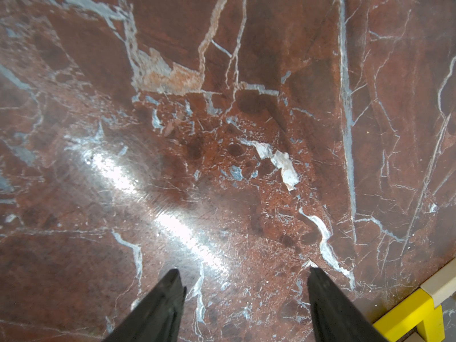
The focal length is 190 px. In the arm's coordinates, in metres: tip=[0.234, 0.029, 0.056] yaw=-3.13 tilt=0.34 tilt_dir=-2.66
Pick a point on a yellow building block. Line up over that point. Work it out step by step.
Yellow building block: pixel (431, 325)
Going straight down, the gripper lands at: (226, 224)
Error right in the picture: about 0.267 m
Error up in the picture: about -0.189 m
Picture right, in the arm's axes = (cos(yaw), sin(yaw)) = (cos(-3.13), sin(-3.13)) = (-1.000, -0.012)
Picture up, in the arm's axes = (-sin(yaw), cos(yaw)) = (0.012, -1.000)
Move = error right * picture right + error up * picture up = 0.267 * (-1.000, -0.012) + (-0.189) * (0.012, -1.000) = (-0.269, 0.186) m
New position = tip + move = (0.234, 0.029) + (-0.269, 0.186) = (-0.035, 0.215) m
Length of the move = sqrt((-0.269)^2 + 0.186^2) = 0.327 m
Lined up before the move (within 0.02 m)? 0.327 >= 0.02, so no
